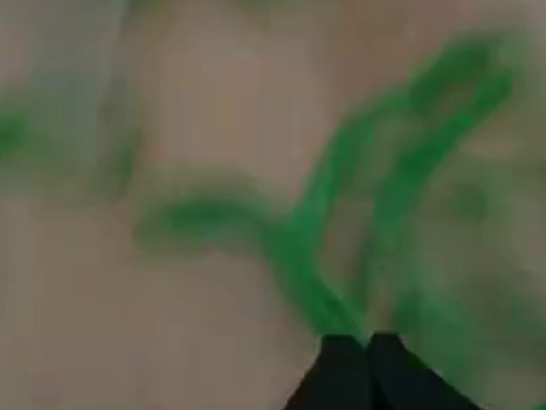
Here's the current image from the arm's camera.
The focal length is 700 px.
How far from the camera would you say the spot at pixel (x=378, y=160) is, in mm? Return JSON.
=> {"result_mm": 155}
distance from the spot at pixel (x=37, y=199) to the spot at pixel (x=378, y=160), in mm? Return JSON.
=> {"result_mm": 73}
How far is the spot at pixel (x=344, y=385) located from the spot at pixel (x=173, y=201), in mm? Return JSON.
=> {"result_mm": 75}
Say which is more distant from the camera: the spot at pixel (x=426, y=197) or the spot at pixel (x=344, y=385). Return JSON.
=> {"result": "spot at pixel (x=426, y=197)"}
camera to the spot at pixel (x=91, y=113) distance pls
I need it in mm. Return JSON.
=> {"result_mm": 160}
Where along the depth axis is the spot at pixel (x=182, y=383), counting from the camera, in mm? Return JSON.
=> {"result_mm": 130}
